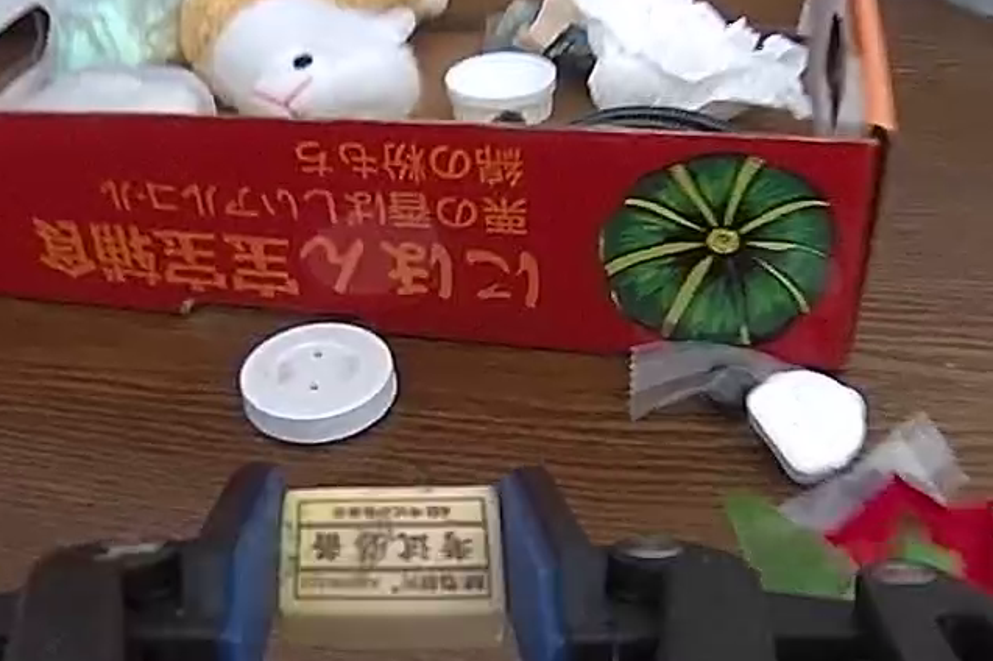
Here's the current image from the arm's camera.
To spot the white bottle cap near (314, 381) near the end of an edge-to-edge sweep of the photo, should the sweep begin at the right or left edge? right
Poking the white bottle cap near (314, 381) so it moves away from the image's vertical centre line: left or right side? right
